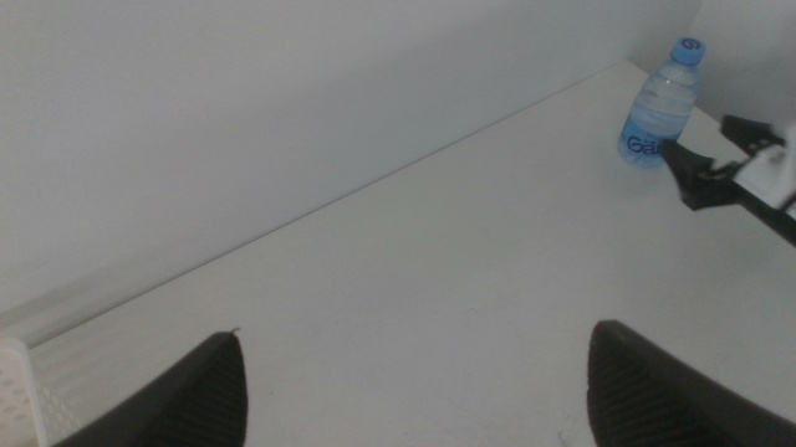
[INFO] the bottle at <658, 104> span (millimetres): 157
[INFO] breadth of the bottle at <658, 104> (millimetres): 64
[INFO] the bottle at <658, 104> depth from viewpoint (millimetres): 640
